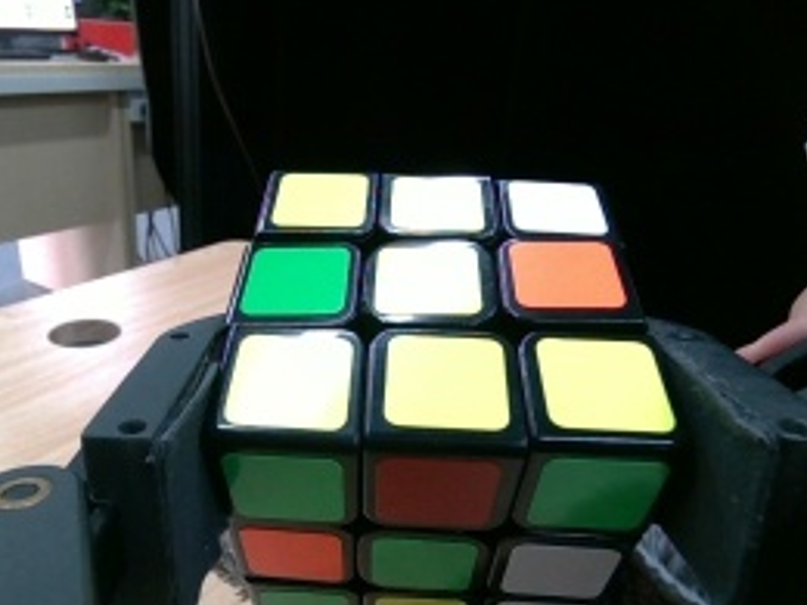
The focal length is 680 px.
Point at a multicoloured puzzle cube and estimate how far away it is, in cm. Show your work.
Position in the image: (445, 420)
Edge pixels: (221, 393), (674, 419)
Size in pixels = sqrt((674 - 221)^2 + (419 - 393)^2) = 454 px
True size ≈ 5.7 cm
Depth = focal length * true size / size in pixels = 680 * 5.7 / 454 = 8.5 cm
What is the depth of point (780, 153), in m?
0.893
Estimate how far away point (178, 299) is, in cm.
54.7
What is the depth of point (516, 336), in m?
0.096
